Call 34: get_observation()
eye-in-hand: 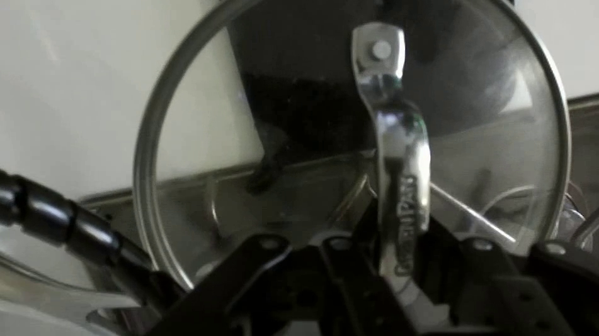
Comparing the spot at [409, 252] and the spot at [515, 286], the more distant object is the spot at [409, 252].
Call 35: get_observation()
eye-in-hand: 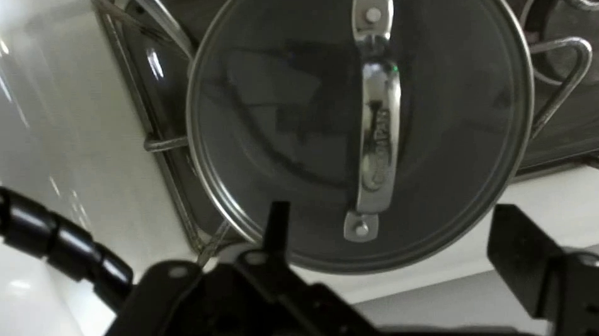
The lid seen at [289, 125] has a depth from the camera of 23.6 cm.
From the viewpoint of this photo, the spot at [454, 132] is 23.7 cm away.
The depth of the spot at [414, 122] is 23.5 cm.
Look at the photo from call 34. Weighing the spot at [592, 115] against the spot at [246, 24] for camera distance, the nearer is the spot at [246, 24].
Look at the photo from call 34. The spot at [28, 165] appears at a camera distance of 32.4 cm.
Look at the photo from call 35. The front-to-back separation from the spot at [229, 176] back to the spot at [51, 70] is 9.6 cm.
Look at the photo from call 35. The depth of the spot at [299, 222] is 24.8 cm.
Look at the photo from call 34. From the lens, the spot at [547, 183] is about 19.1 cm away.
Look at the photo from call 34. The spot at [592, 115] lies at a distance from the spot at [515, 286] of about 28.0 cm.
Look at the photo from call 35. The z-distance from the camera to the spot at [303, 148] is 23.9 cm.
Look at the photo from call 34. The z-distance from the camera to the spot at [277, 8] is 17.1 cm.
